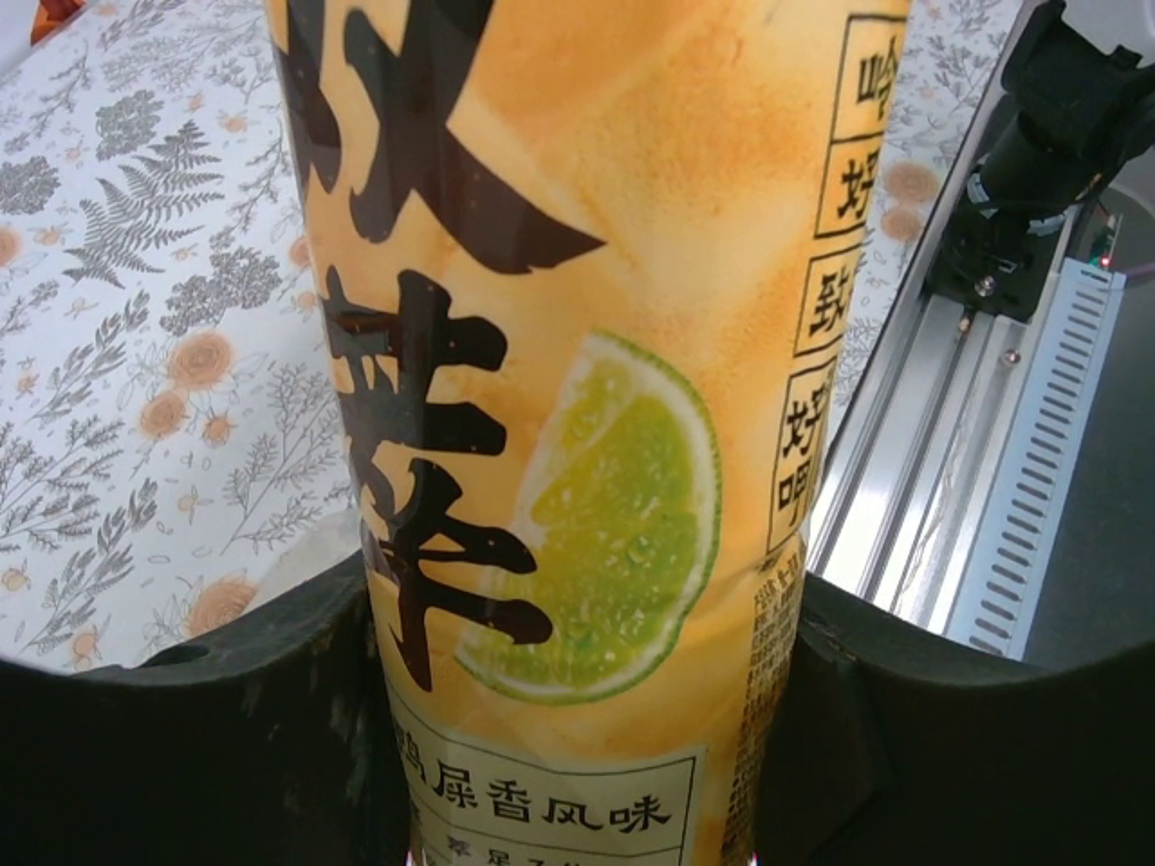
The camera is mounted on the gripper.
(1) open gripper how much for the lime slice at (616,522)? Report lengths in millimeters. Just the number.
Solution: 20
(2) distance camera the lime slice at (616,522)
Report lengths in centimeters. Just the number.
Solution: 6.3
